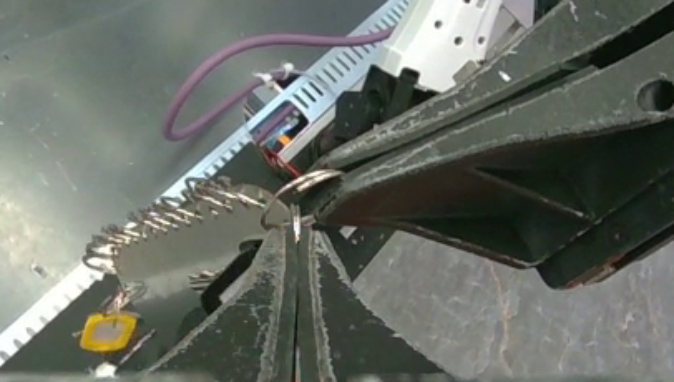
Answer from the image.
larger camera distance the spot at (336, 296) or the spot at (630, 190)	spot at (630, 190)
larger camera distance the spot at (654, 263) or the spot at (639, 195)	spot at (654, 263)
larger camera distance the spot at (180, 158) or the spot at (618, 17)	spot at (180, 158)
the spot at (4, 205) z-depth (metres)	0.487
